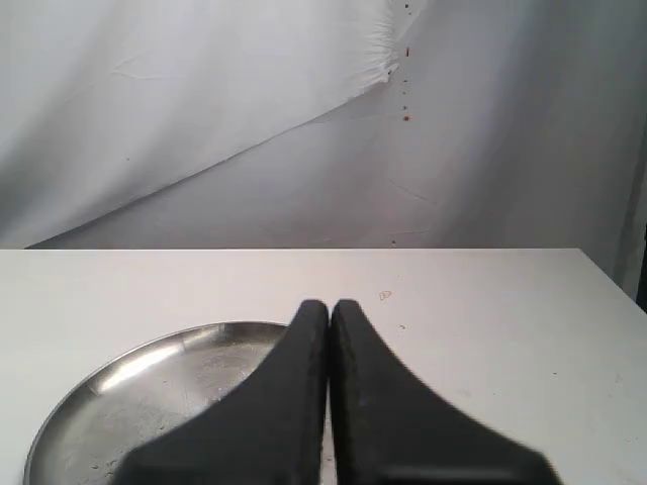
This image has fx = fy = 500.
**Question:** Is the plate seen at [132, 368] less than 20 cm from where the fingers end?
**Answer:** no

